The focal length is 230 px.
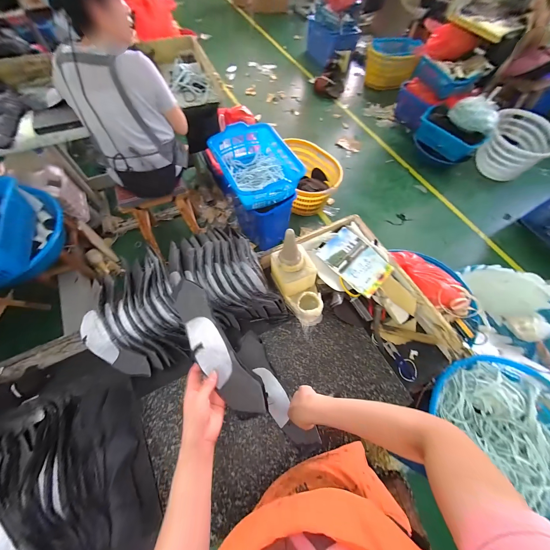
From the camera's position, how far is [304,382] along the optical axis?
63.3 centimetres

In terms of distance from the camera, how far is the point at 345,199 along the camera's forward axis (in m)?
2.04

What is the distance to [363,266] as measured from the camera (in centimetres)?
73.2

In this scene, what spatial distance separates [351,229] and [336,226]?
4.9cm

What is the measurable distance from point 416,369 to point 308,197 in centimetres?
125.4

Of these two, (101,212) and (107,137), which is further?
(101,212)

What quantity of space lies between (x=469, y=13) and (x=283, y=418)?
9.416ft

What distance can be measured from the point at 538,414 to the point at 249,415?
39.46 inches

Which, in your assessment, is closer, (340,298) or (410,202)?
(340,298)

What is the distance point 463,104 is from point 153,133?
2.14 metres

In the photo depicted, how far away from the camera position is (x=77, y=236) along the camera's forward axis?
1.36 meters

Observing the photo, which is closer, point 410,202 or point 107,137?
point 107,137

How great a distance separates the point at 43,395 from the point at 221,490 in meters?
0.53

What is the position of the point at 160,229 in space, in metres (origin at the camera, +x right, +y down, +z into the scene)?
(-0.880, -0.347, 1.786)

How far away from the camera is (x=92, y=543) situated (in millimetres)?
425

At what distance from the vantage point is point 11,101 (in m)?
1.08

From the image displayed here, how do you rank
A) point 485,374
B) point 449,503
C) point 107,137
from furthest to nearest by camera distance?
point 107,137
point 485,374
point 449,503

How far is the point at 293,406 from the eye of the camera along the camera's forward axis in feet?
1.62

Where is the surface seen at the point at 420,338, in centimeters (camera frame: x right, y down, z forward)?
(43.4, 19.0, 69.3)

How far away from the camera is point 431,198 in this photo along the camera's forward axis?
6.201 ft

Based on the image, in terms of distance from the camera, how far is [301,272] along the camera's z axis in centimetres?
66.4

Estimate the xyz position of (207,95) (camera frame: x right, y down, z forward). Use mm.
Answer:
(-358, -949, 1231)

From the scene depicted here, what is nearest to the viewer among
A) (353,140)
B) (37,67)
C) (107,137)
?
(107,137)
